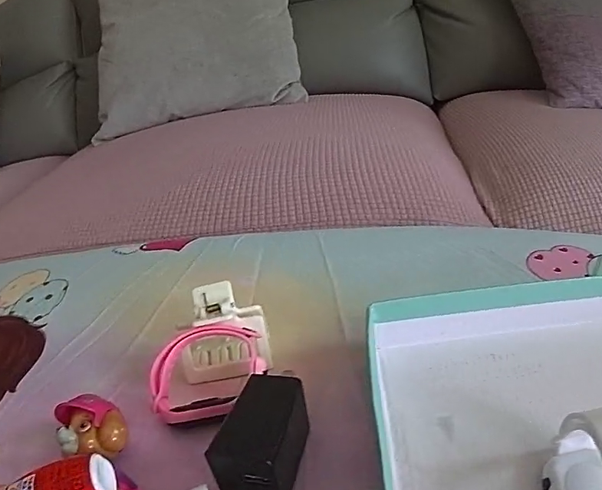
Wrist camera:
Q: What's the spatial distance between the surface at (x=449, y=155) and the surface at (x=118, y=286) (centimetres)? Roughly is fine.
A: Going straight from the surface at (x=449, y=155) to the surface at (x=118, y=286) covers 44cm.
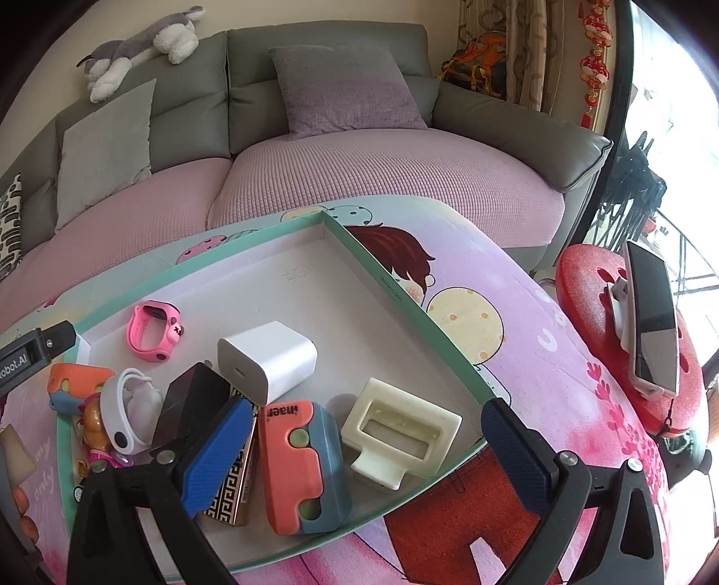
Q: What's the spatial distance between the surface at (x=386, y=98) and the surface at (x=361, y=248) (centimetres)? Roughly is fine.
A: Going straight from the surface at (x=386, y=98) to the surface at (x=361, y=248) covers 70cm.
